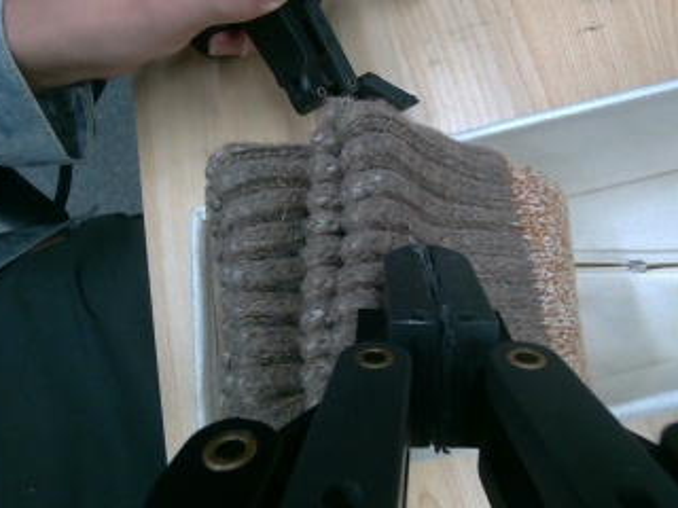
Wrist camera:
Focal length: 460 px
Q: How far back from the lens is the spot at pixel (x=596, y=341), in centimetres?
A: 23
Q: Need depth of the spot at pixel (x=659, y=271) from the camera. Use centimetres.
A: 22
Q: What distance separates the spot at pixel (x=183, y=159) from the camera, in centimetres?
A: 30
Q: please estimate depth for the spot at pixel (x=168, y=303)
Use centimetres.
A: 28
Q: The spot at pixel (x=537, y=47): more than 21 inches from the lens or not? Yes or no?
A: no
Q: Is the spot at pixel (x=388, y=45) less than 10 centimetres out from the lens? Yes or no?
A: no
